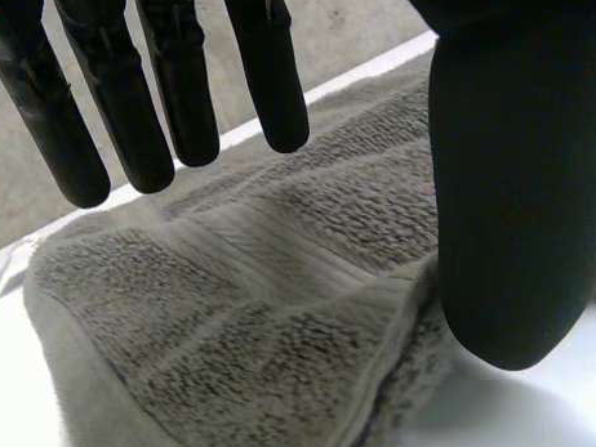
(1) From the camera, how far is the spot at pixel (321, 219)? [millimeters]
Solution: 164 mm
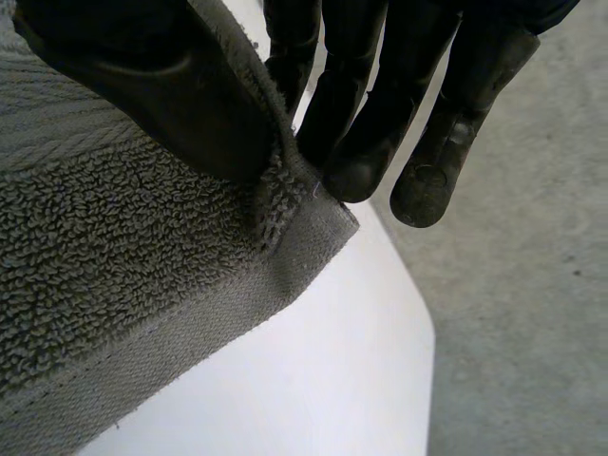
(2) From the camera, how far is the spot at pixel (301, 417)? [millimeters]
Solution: 242 mm
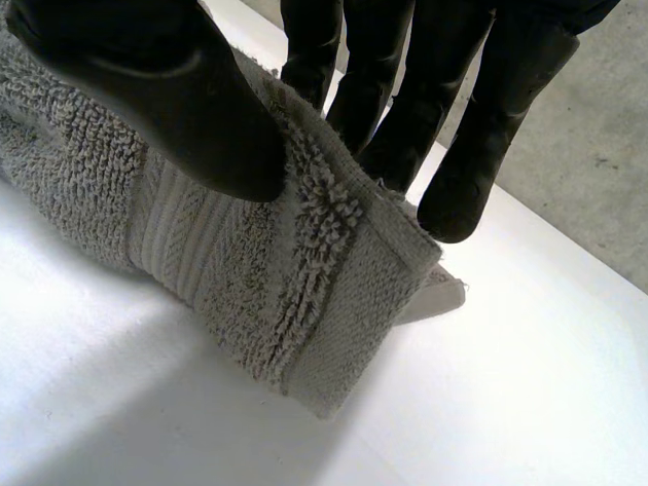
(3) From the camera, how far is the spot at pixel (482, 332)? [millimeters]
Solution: 281 mm
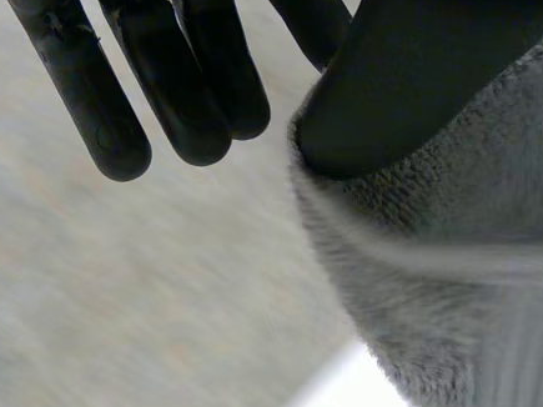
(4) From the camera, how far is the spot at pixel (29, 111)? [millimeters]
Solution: 624 mm
